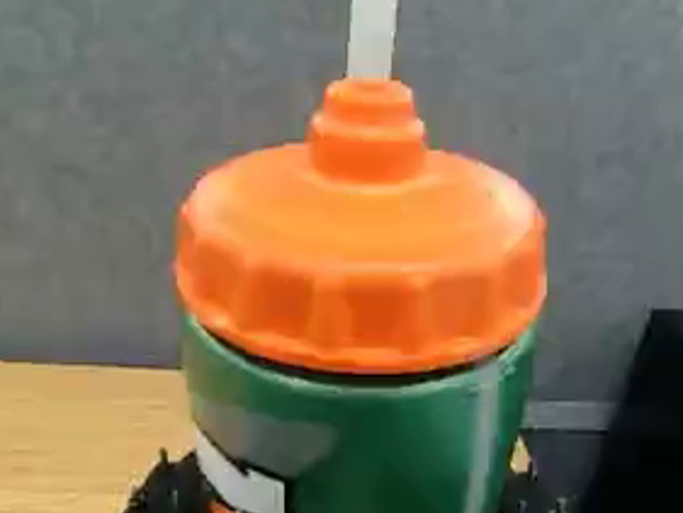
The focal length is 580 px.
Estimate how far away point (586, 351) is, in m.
0.701
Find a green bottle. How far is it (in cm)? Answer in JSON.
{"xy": [358, 266], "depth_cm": 8.5}
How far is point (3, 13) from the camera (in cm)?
51.8
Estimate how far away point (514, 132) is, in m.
0.583
